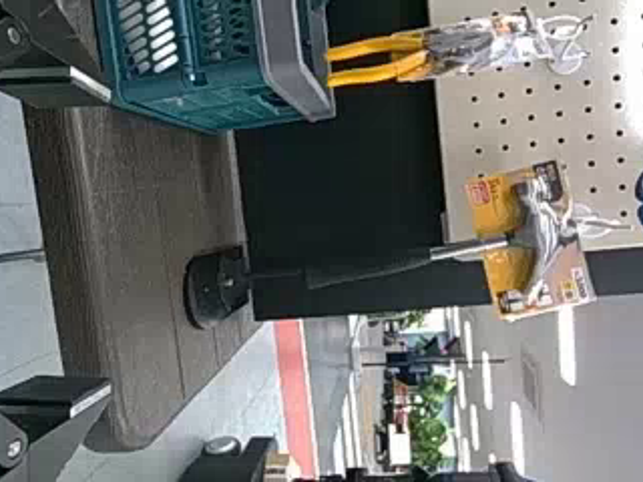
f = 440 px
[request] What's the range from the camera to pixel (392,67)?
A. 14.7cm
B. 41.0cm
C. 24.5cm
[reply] B
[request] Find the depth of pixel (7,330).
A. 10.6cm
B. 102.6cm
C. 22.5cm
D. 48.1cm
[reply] B
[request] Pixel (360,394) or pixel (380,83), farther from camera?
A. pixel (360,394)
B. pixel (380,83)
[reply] A
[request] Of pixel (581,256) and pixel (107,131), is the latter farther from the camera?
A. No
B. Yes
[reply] A
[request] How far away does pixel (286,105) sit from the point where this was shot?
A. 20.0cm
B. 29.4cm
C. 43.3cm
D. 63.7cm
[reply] C
